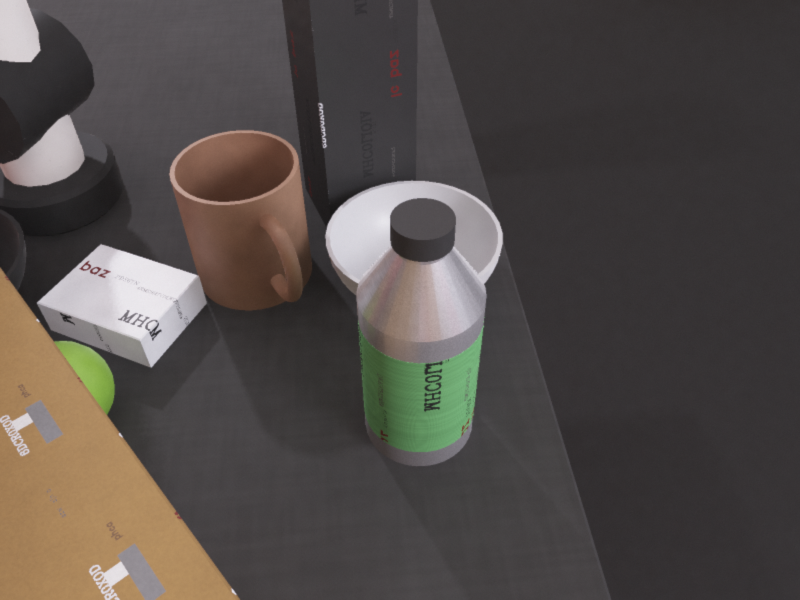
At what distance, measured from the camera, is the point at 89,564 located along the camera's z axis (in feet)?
0.493

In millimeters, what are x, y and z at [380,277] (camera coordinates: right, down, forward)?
(-9, -11, 340)

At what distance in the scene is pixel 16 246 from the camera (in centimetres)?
50.4

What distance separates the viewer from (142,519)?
0.516ft

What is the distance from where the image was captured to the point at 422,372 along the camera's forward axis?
1.153 feet

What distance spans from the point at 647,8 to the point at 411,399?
90.22 inches

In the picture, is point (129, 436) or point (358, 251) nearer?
point (129, 436)

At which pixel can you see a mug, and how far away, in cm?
(248, 225), 44.8 cm

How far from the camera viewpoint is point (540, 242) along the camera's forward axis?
1.501m

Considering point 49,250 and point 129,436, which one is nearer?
point 129,436

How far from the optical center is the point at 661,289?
4.597 ft

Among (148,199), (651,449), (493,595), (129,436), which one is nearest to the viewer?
(493,595)

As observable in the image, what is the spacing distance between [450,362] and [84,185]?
13.84 inches

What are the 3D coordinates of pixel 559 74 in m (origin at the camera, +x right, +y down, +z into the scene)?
(0.444, -0.628, 1.994)

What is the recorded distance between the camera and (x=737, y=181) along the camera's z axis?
1644 millimetres

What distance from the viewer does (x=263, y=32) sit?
31.50 inches

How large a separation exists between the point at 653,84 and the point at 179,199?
179.4cm

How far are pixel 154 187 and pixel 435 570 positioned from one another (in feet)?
1.307
